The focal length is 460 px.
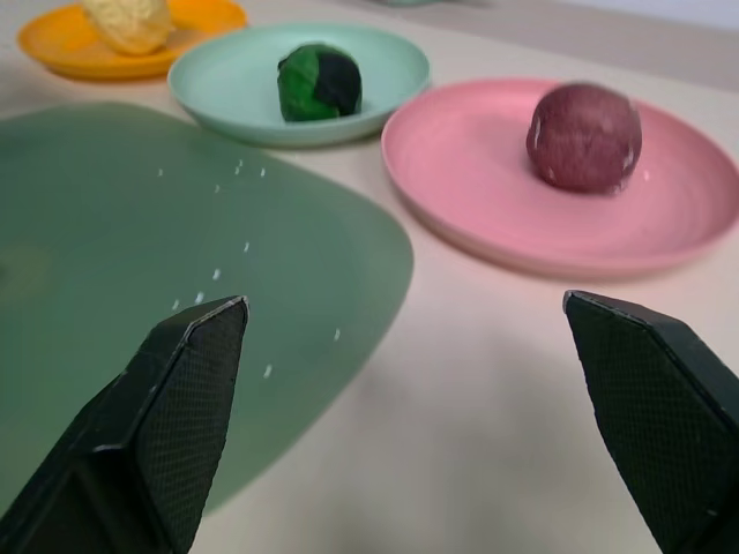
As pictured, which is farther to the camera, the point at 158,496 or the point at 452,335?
the point at 452,335

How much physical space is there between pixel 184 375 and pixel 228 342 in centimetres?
2.1

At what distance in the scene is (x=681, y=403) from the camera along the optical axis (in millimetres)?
65

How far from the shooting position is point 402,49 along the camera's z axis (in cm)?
36.3

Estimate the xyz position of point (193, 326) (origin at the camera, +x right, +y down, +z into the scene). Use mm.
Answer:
(-28, 8, 76)

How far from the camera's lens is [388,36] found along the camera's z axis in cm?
37.3

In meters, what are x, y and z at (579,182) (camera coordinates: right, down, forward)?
(0.122, -0.053, 0.256)

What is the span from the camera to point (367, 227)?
0.799 feet

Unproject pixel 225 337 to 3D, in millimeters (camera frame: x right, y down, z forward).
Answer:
(-26, 12, 88)

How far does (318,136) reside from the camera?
0.289 meters

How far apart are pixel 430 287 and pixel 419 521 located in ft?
0.339

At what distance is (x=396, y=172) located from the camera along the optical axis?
26.8cm

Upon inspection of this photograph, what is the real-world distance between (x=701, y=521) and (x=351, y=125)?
0.269 metres

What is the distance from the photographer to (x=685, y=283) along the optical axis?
21.7 cm

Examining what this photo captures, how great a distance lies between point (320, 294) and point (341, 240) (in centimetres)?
3.9

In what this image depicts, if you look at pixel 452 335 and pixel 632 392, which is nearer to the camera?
pixel 632 392

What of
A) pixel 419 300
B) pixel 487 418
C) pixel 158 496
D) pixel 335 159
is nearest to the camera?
pixel 158 496

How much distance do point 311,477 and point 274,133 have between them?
21.2 cm

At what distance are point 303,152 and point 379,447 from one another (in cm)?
20.3

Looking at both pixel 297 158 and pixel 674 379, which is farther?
pixel 297 158

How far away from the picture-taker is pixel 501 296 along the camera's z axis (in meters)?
0.212

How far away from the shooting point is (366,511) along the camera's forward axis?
14.6 centimetres

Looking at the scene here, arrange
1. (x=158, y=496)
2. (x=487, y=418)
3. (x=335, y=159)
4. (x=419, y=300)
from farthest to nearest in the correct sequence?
(x=335, y=159), (x=419, y=300), (x=487, y=418), (x=158, y=496)
